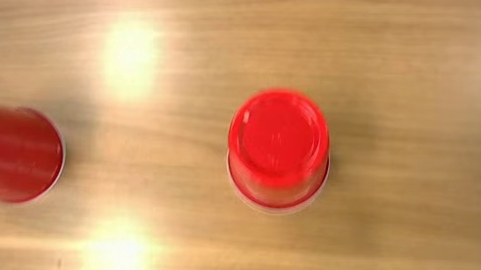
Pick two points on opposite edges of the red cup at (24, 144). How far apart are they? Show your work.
Physical size ~ 9.0 cm
Edge pixels: (24, 108), (24, 201)
Apparent size = 201 - 108 = 93 px
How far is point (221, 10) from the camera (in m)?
0.340
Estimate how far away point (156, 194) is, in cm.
32.9
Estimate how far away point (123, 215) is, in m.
0.329
